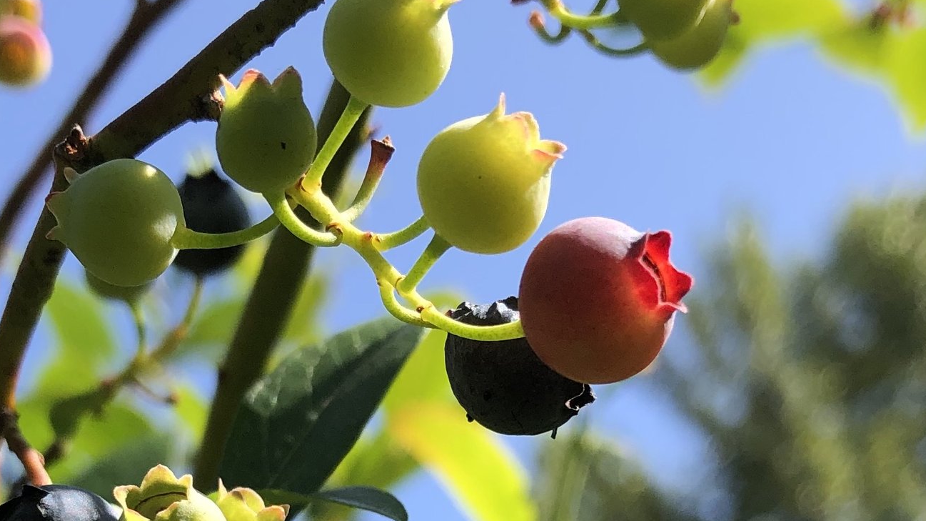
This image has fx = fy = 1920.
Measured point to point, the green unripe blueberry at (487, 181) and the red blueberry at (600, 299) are 12 mm apart.
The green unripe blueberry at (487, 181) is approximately 10 mm in width.
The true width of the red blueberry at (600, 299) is 12 mm.
